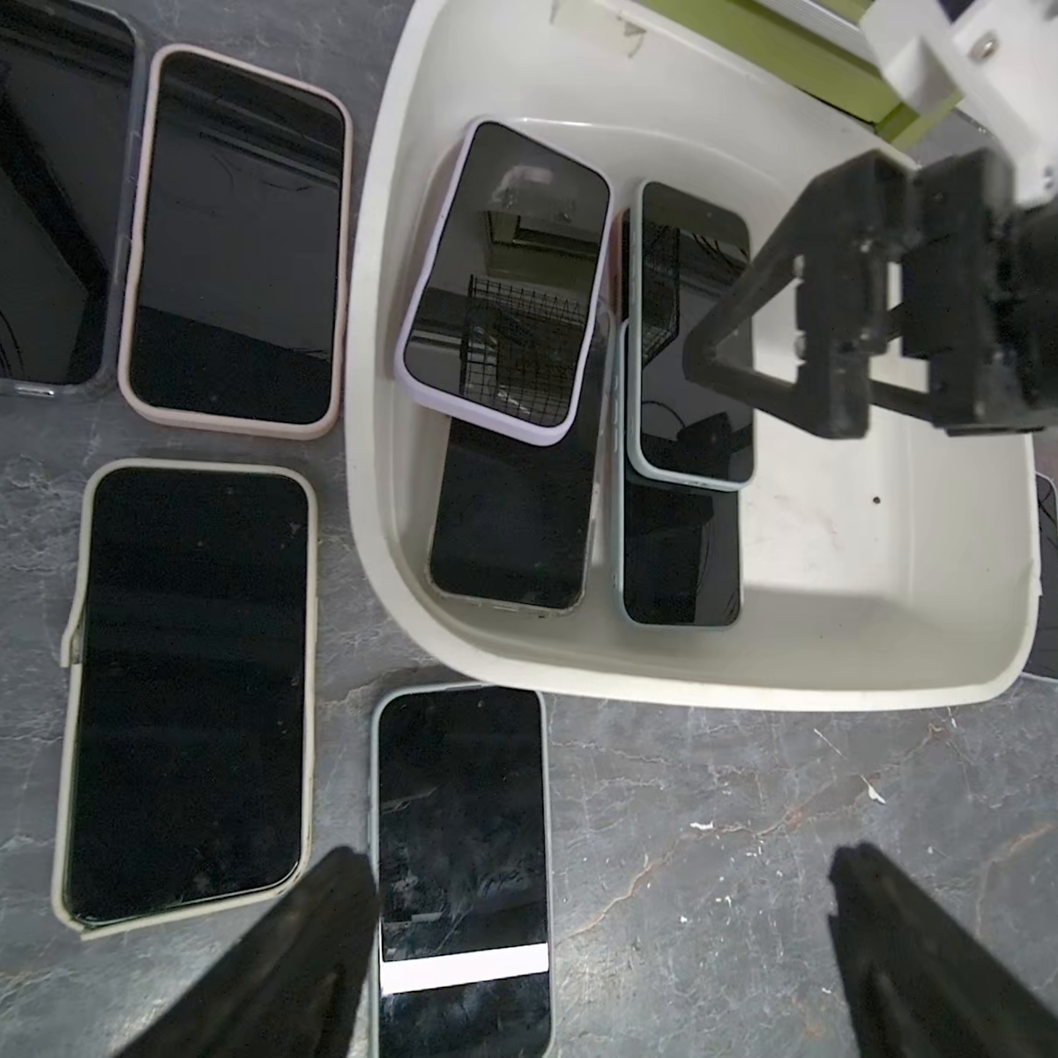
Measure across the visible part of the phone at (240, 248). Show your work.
Physical size ≈ 15.3 cm
Edges: (224, 430), (257, 70)
Size in pixels = sqrt((257 - 224)^2 + (430 - 70)^2) = 362 px
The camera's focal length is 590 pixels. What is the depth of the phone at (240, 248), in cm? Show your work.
Distance = focal length * physical size / size in pixels = 590 * 15.3 / 362 = 24.9 cm
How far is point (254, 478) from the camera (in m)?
0.234
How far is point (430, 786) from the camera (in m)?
0.248
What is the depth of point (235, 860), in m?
0.213
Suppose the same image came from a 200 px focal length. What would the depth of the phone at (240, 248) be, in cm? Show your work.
Distance = focal length * physical size / size in pixels = 200 * 15.3 / 362 = 8.5 cm
